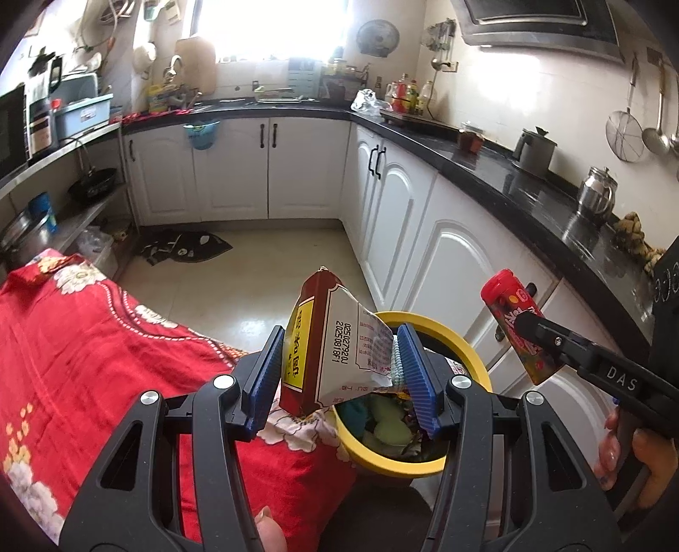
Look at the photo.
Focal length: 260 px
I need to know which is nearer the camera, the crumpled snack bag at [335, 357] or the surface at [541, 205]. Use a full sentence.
From the camera's viewpoint, the closer of the crumpled snack bag at [335, 357] and the surface at [541, 205] is the crumpled snack bag at [335, 357].
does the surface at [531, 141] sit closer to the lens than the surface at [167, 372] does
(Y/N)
N
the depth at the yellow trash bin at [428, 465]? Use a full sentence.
The camera is separated from the yellow trash bin at [428, 465] by 9.3 inches.
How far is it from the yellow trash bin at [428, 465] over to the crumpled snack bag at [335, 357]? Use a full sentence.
A straight line from the yellow trash bin at [428, 465] to the crumpled snack bag at [335, 357] would be 10.7 inches long.
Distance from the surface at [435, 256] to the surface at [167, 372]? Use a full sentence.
The 3D distance between the surface at [167, 372] and the surface at [435, 256] comes to 23.1 inches.
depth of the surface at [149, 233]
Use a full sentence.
Seen from the camera, the surface at [149, 233] lies at a depth of 51.3 inches.
